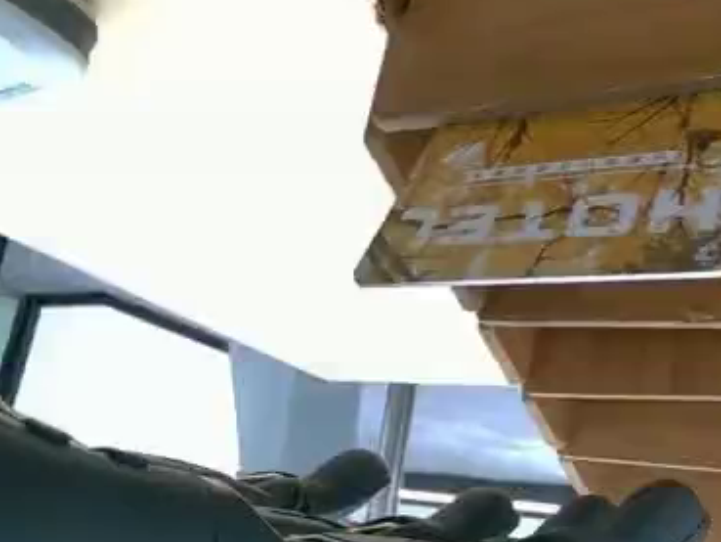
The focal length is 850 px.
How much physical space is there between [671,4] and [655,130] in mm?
21

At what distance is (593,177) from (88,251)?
1.485 feet

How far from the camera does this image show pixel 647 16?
0.119 m

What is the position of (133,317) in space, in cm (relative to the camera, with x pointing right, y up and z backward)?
(-95.2, -20.6, -377.2)

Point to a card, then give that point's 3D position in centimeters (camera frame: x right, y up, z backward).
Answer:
(569, 192), at (2.8, 1.0, -10.9)

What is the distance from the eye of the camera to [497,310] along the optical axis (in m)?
0.170

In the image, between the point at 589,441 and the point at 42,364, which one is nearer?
the point at 589,441

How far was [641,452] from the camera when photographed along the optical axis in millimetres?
187

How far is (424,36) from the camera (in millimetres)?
145

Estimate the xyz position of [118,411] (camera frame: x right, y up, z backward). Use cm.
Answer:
(-99.7, -59.4, -367.9)

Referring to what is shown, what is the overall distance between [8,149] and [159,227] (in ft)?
0.287

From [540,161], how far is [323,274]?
0.379m

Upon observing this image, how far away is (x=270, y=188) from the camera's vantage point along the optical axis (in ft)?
1.267

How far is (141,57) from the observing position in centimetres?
29.9

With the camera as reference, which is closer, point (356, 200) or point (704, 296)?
point (704, 296)

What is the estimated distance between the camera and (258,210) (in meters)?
0.413

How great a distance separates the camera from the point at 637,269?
9.3 cm
